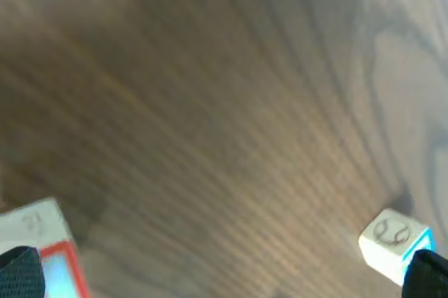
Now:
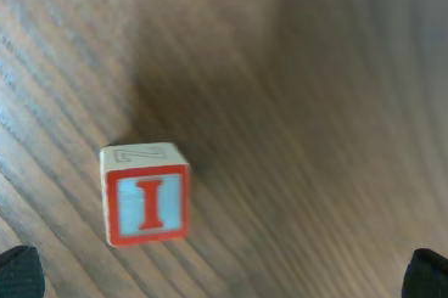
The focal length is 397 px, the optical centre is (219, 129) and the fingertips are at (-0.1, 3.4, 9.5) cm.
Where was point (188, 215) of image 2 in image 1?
[86, 289]
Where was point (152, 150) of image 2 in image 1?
[26, 222]
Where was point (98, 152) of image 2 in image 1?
out of view
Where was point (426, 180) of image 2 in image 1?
[342, 148]
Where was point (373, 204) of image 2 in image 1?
[294, 189]
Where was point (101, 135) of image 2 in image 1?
out of view
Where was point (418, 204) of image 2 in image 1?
[337, 174]
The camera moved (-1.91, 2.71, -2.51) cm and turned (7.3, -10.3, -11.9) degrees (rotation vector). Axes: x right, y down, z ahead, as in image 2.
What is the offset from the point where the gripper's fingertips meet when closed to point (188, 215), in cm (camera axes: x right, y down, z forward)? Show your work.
Match in image 1: (86, 289)
Lens distortion: small
With the camera's turn undone = (86, 289) rotated by (-7.3, 10.3, 11.9) degrees = (121, 316)
Shift in y = 316 - 215 = 101 px
Pixels from centre = 316 - 129 = 187 px
Depth = (focal length * move down - pixels from centre * move ahead) / shift = (397 * 2.71 - 187 * (-2.51)) / 101 = (1075.87 - (-469.37)) / 101 = 1545.24 / 101 = 15.3 cm
Right of the camera = (x - centre x) * depth / focal length = (188 - 219) * 15.3 / 397 = -1.2 cm
Down from the camera = (y - centre y) * depth / focal length = (215 - 129) * 15.3 / 397 = 3.3 cm
Offset = (right, down, depth) - fingertips = (-1.2, 3.3, 15.3) - (-0.1, 3.4, 9.5) = (-1.1, -0.1, 5.8) cm
Between the fingers? no
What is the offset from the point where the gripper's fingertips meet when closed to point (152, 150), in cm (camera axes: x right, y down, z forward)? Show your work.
Match in image 1: (26, 222)
Lens distortion: small
With the camera's turn undone = (26, 222) rotated by (-7.3, 10.3, 11.9) degrees = (84, 235)
Shift in y = 235 - 150 = 85 px
Pixels from centre = 235 - 129 = 106 px
Depth = (focal length * move down - pixels from centre * move ahead) / shift = (397 * 2.71 - 106 * (-2.51)) / 85 = (1075.87 - (-266.06)) / 85 = 1341.93 / 85 = 15.8 cm
Right of the camera = (x - centre x) * depth / focal length = (152 - 219) * 15.8 / 397 = -2.7 cm
Down from the camera = (y - centre y) * depth / focal length = (150 - 129) * 15.8 / 397 = 0.8 cm
Offset = (right, down, depth) - fingertips = (-2.7, 0.8, 15.8) - (-0.1, 3.4, 9.5) = (-2.6, -2.6, 6.3) cm
Between the fingers? no
